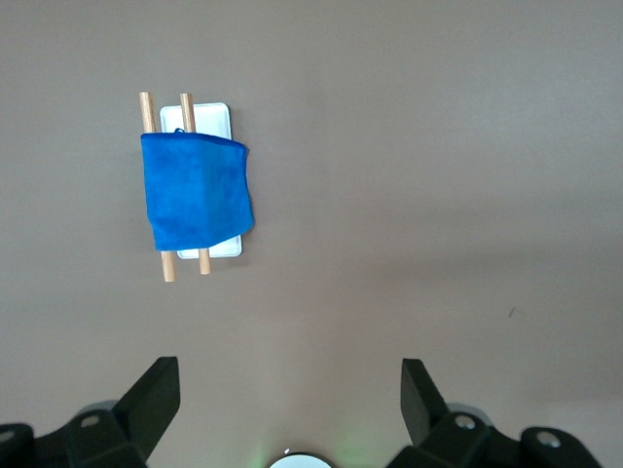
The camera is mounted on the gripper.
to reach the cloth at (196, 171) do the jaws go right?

nope

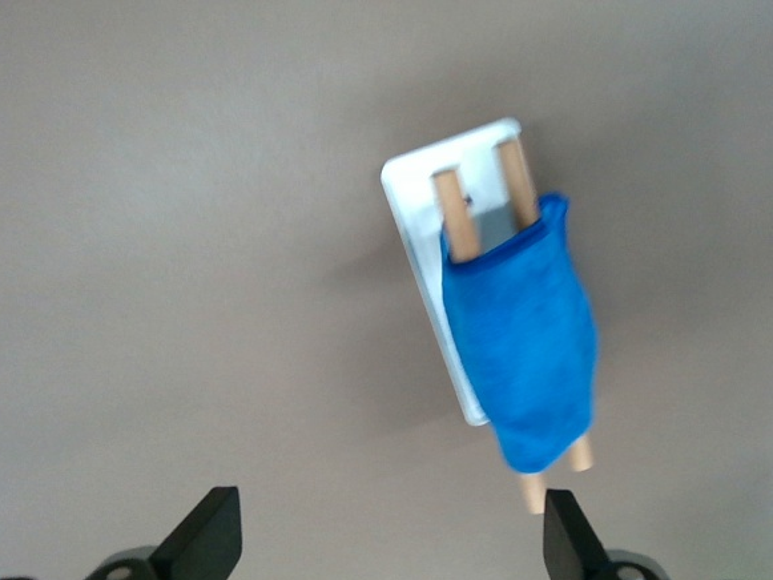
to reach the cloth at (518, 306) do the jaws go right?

yep

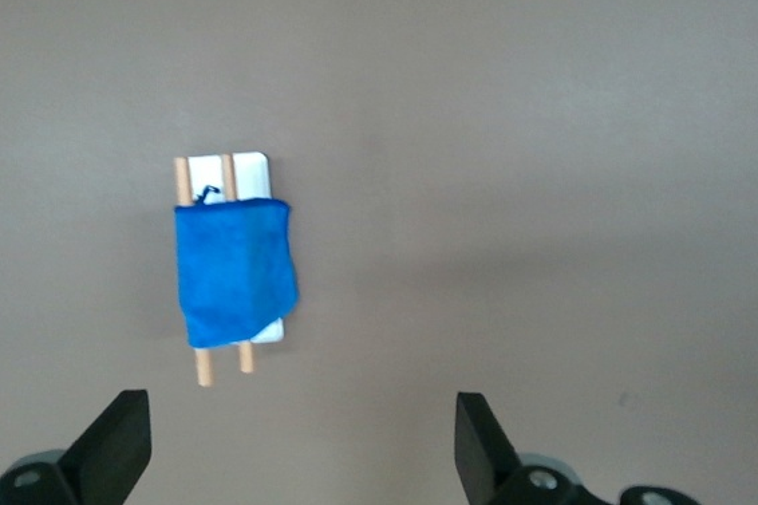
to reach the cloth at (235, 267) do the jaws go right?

nope

